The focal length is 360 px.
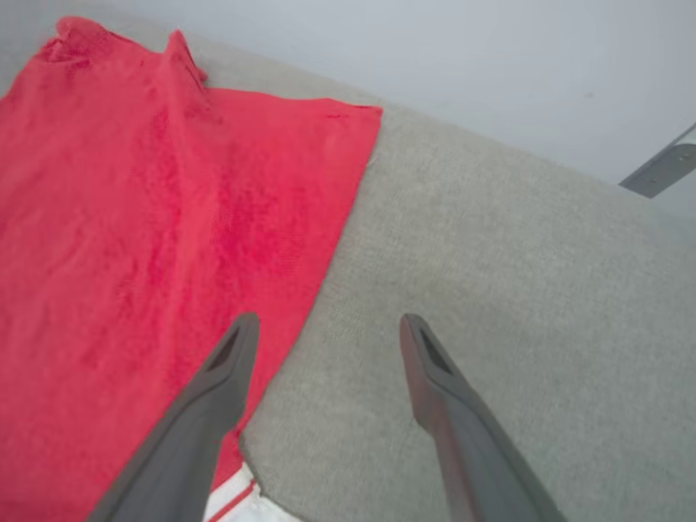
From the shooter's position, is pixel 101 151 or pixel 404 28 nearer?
pixel 101 151

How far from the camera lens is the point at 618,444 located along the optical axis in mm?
220

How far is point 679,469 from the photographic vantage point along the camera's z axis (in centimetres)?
21.8

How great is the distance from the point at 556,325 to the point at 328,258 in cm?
15.6

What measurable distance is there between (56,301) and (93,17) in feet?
1.005

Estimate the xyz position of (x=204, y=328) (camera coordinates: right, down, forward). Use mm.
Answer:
(-92, 43, 224)

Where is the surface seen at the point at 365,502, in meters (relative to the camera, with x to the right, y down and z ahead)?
(0.010, 0.139, 0.206)

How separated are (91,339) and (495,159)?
31.9 cm

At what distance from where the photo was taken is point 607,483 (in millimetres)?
212

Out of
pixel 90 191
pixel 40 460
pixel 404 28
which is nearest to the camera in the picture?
pixel 40 460

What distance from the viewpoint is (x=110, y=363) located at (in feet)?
0.716

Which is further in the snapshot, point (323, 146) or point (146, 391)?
point (323, 146)

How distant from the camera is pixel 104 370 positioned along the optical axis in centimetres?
21.6

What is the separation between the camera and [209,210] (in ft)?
0.801

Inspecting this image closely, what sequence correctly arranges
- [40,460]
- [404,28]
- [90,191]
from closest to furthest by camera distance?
[40,460], [90,191], [404,28]

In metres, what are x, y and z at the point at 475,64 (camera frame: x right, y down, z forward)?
(0.145, -0.225, 0.416)

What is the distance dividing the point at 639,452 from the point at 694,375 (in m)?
0.068

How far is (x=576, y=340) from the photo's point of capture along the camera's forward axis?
0.240m

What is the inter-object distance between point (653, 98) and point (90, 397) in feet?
1.828

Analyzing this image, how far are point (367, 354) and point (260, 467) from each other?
9.3 centimetres

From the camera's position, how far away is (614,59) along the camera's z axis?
35.5cm

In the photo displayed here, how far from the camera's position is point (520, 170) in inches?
11.34
